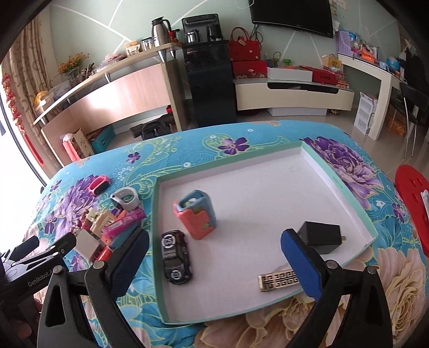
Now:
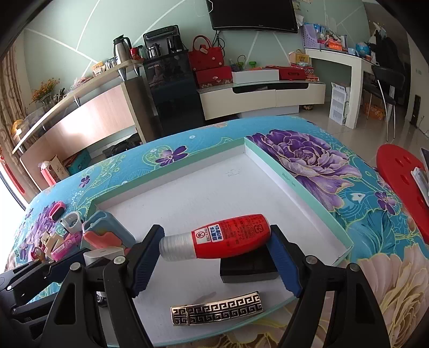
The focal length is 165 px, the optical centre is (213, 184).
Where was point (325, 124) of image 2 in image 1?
[350, 131]
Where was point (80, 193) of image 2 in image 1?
[129, 168]
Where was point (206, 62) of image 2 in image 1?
[243, 54]
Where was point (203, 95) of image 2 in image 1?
[238, 86]
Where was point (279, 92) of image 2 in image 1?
[311, 94]
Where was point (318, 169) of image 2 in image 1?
[354, 177]
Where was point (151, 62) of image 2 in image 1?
[190, 47]
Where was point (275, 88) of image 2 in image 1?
[307, 89]
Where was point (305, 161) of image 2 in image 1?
[345, 169]
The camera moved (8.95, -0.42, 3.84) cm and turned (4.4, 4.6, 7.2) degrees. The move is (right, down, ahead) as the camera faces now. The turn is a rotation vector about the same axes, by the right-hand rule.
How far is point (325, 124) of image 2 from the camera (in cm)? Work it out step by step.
Same point in image 1: (350, 131)
Lens distortion: too large to triangulate
Depth by eye: about 118.9 cm
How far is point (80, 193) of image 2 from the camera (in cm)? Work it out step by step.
Same point in image 1: (129, 168)
Lens distortion: too large to triangulate
Depth by eye: about 29.5 cm
